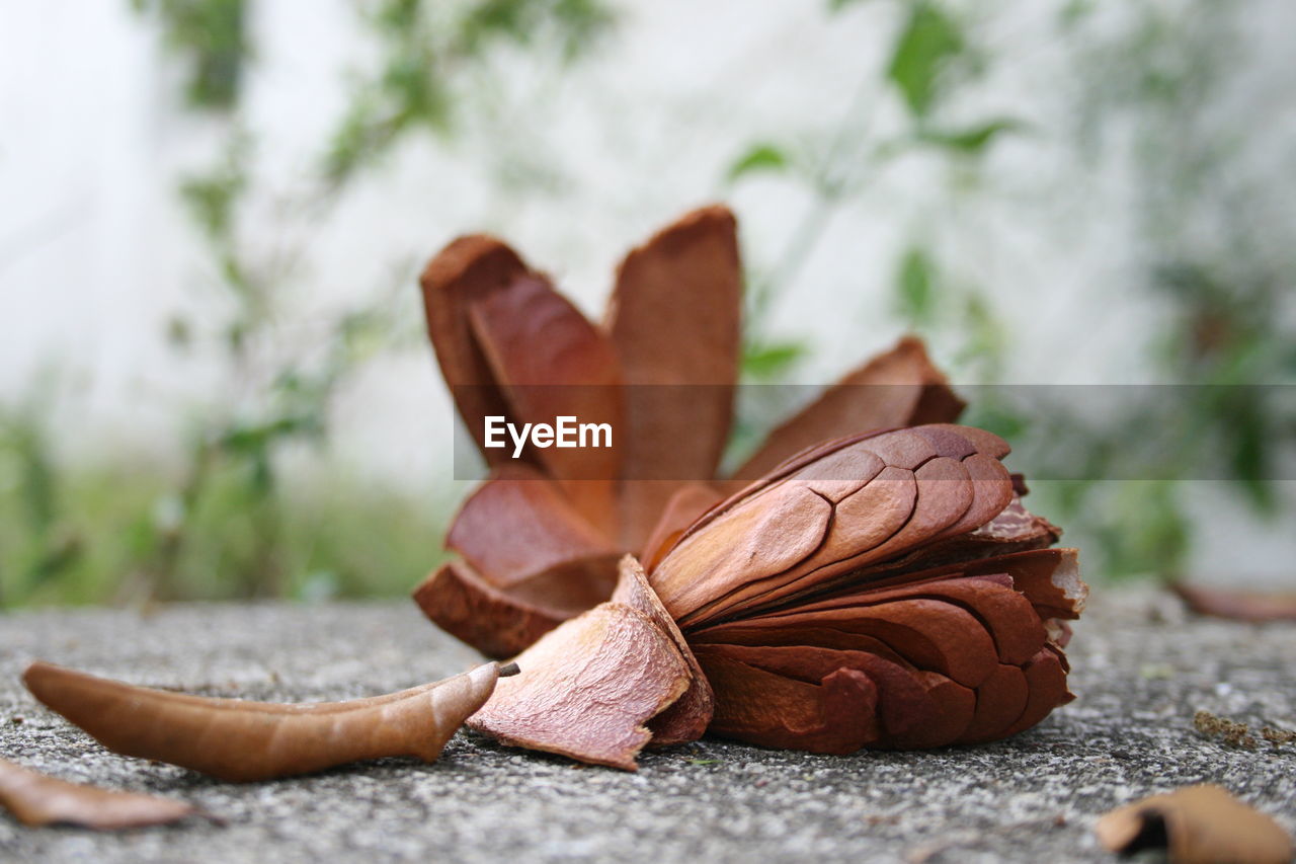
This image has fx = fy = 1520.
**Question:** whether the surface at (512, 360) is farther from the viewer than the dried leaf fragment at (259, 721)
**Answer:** yes

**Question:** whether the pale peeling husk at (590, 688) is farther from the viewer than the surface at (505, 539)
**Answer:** no

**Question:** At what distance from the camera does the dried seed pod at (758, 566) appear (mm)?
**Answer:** 284 mm.

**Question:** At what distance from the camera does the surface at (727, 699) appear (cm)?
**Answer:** About 29.5 cm from the camera.

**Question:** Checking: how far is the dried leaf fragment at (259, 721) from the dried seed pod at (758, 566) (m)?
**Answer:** Somewhere around 0.093 m.

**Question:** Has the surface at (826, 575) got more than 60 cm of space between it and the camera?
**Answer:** no

